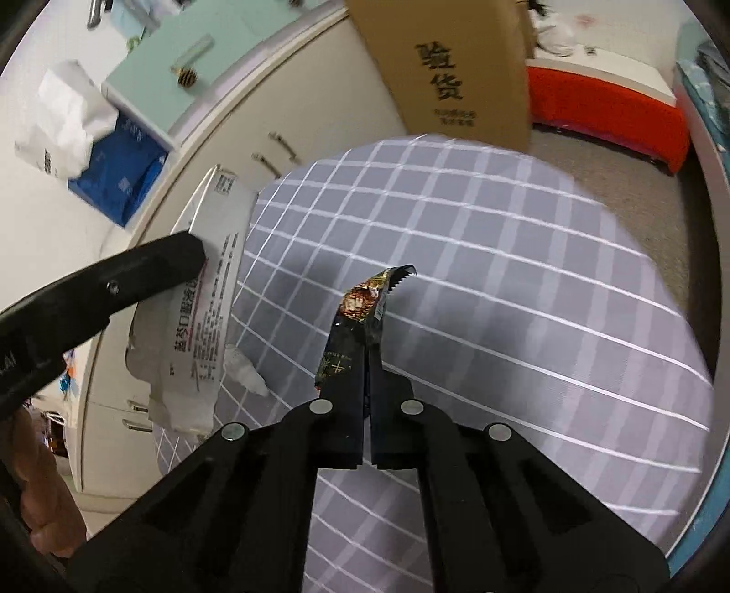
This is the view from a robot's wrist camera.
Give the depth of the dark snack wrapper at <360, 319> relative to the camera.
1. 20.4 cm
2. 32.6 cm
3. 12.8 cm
3.
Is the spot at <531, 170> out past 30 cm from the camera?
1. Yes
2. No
2.
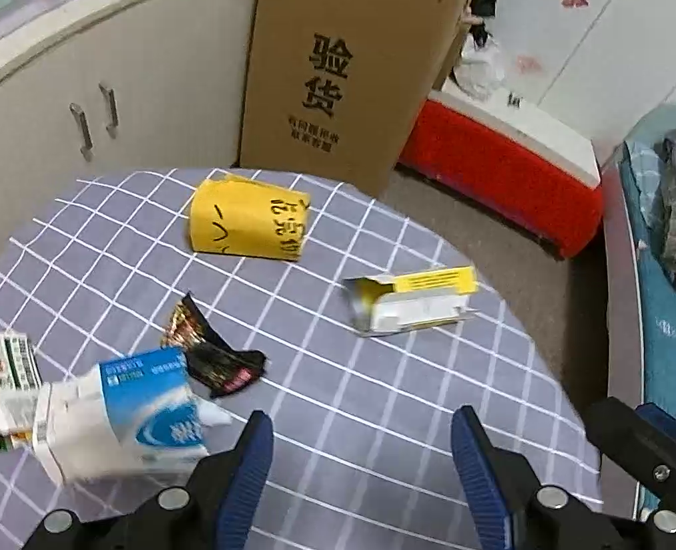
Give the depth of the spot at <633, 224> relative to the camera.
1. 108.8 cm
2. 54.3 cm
1.
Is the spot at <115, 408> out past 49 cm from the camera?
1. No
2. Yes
1.
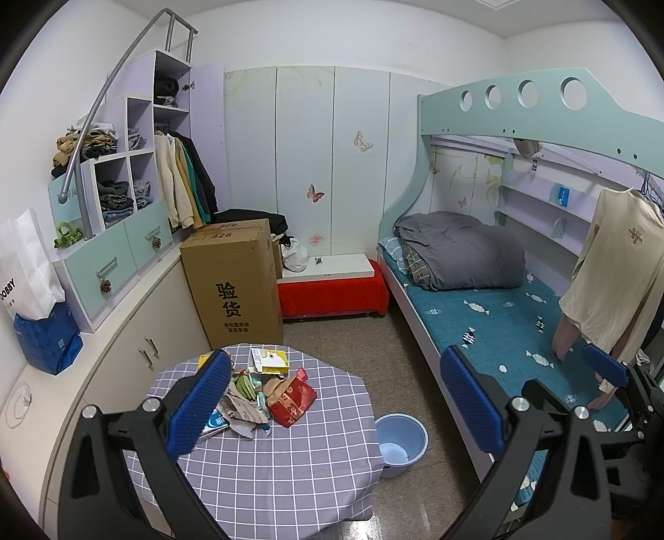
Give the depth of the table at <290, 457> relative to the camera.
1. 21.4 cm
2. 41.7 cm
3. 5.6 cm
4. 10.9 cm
2.
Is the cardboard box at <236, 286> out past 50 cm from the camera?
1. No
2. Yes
2.
